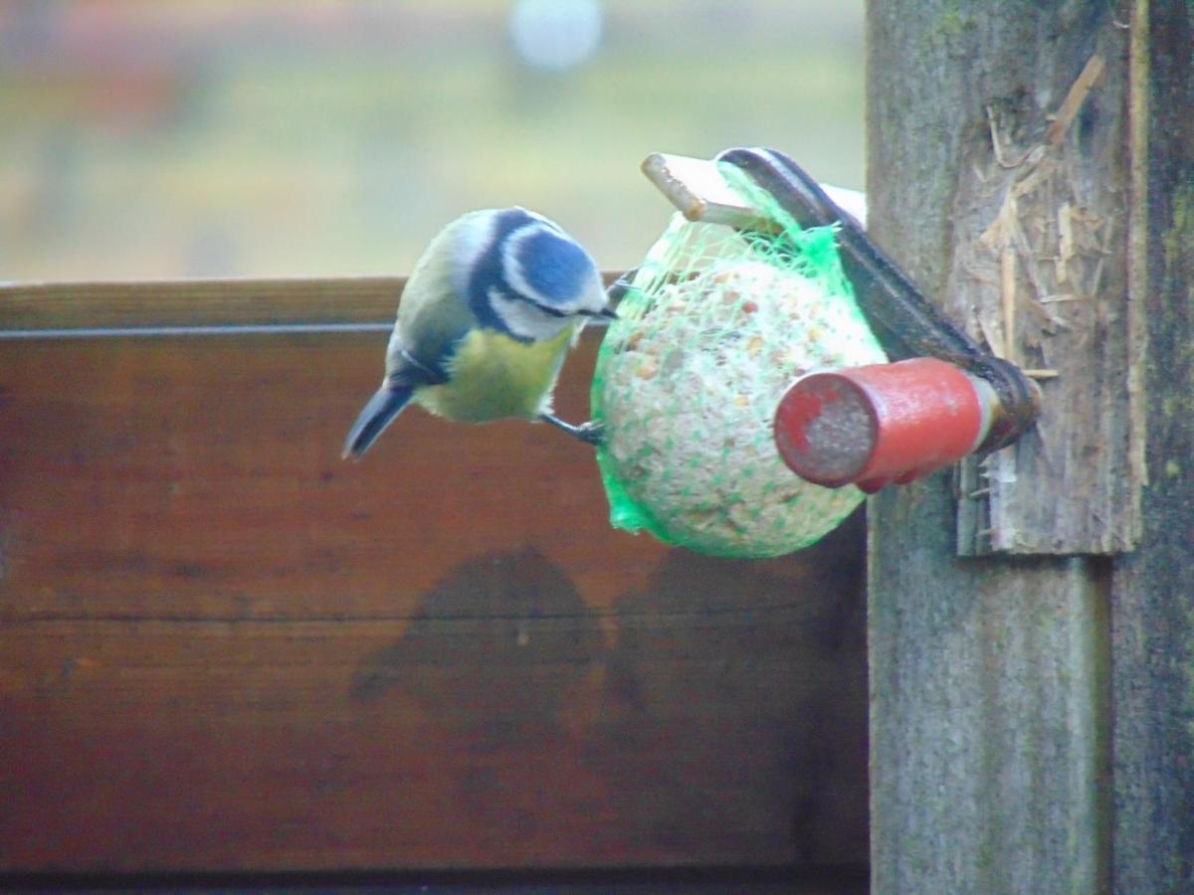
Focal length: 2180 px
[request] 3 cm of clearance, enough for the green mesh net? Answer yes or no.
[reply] No
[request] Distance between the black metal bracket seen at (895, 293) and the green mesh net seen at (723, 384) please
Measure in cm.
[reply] Around 4.5 cm
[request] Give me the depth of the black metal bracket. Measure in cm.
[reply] Around 50.4 cm
